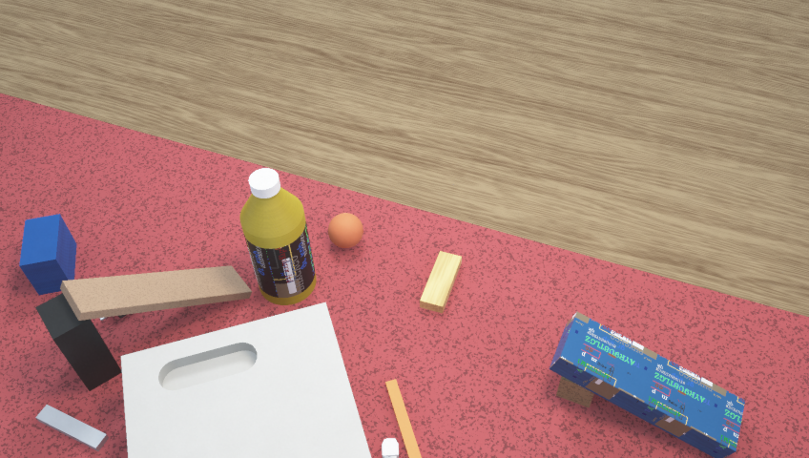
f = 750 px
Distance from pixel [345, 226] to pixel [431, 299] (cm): 13.5 cm
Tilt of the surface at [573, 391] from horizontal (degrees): 90 degrees
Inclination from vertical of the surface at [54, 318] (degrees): 90 degrees
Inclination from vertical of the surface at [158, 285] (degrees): 57 degrees
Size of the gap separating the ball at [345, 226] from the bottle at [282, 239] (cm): 3.5 cm
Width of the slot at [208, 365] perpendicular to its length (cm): 3.4 cm
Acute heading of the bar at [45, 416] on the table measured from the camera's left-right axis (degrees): 25 degrees
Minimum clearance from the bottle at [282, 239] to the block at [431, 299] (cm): 12.7 cm
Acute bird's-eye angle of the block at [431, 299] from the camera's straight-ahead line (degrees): 21 degrees
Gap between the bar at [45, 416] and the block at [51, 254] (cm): 15.4 cm
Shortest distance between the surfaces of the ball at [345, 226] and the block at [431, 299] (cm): 9.5 cm
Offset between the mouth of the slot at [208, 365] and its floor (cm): 1.5 cm
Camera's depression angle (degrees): 50 degrees
